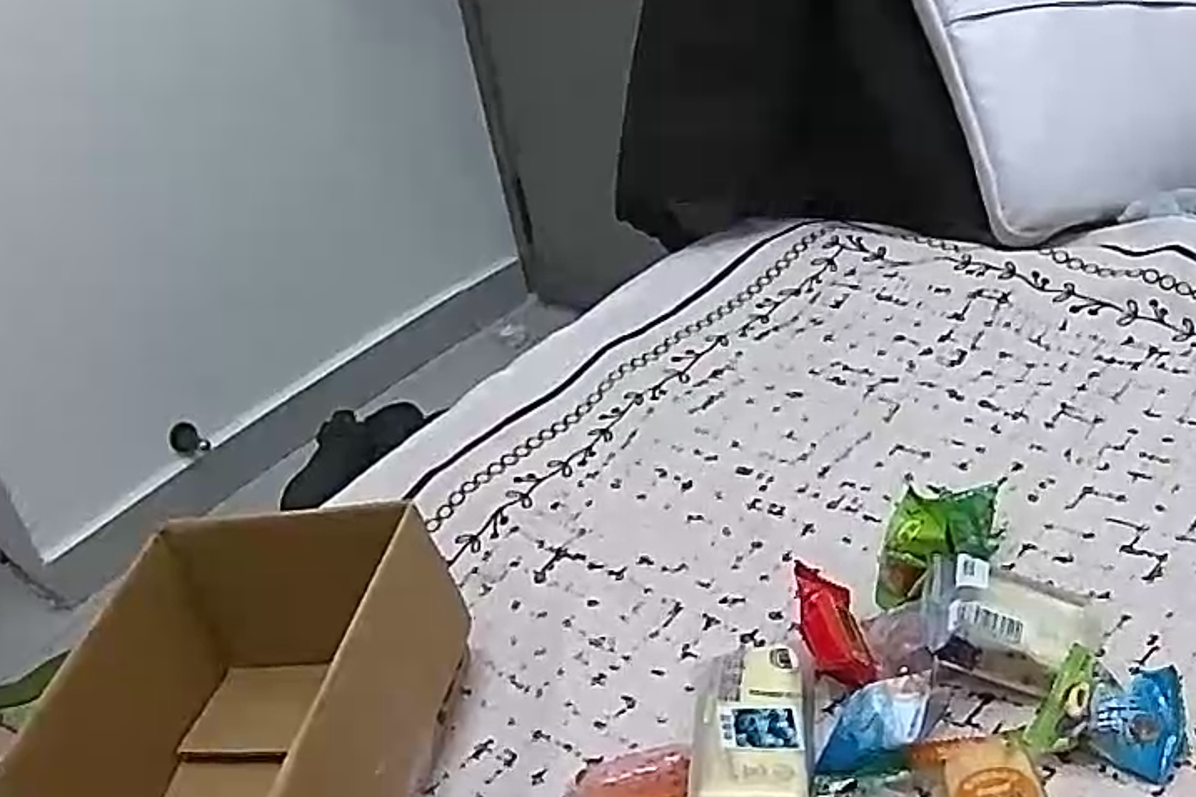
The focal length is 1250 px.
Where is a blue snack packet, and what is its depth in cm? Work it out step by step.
Location: (1135, 729)
Edge pixels: (1130, 678), (1141, 779)
Span in pixels = sqrt((1141 - 1130)**2 + (779 - 678)**2) = 102 px
True span ~ 4.0 cm
Distance from the camera = focal length * true span / span in pixels = 1250 * 4.0 / 102 = 49.0 cm
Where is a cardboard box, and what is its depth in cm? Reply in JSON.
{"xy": [244, 714], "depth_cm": 60.7}
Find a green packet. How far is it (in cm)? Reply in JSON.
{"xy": [929, 526], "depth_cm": 55.5}
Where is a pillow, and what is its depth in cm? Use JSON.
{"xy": [1125, 44], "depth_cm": 81.5}
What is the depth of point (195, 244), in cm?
154.4
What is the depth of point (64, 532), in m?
1.520
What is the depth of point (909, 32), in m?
0.820
